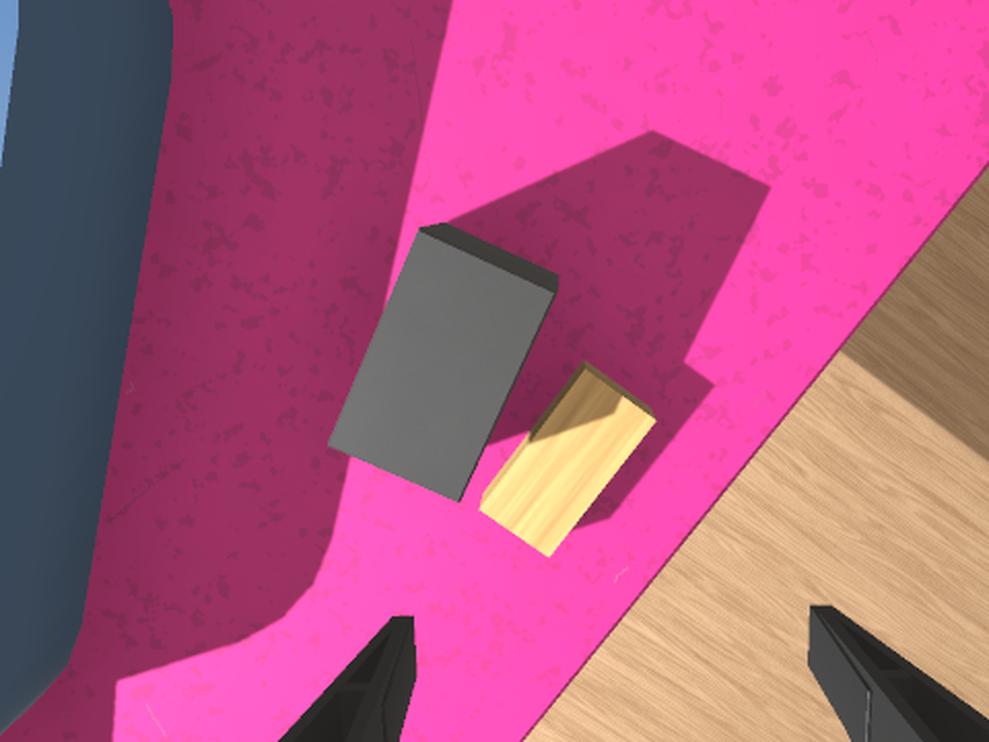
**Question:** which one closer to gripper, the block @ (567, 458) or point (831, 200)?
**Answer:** the block @ (567, 458)

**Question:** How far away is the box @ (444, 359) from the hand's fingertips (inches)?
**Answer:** 3.8 in

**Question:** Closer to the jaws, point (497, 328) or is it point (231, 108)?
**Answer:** point (497, 328)

